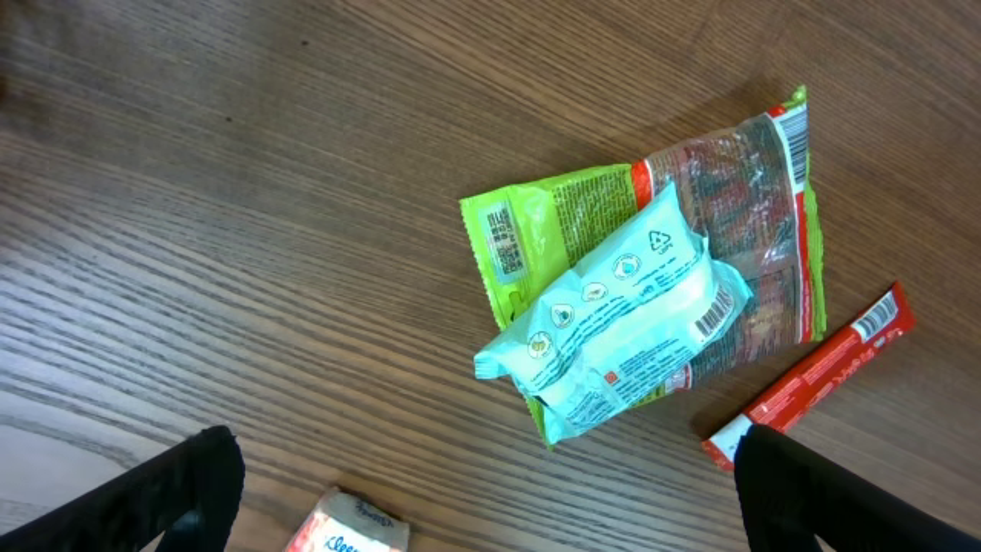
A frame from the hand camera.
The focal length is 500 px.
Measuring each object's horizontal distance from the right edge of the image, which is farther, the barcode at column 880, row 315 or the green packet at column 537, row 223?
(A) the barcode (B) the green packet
B
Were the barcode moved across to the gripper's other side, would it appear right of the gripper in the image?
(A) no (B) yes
A
